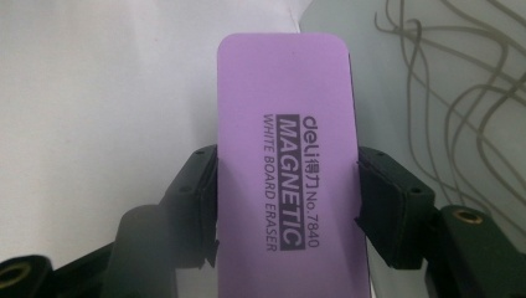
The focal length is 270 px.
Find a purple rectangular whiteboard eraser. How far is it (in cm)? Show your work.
Position in the image: (293, 253)
Opposite edges: (218, 165), (356, 165)
Size in pixels = 356 - 218 = 138 px
Physical size ≈ 4.1 cm
Distance from the camera = focal length × physical size / size in pixels = 270 × 4.1 / 138 = 8.0 cm
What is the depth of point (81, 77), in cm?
15.6
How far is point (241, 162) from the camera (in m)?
0.080
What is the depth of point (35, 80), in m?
0.153
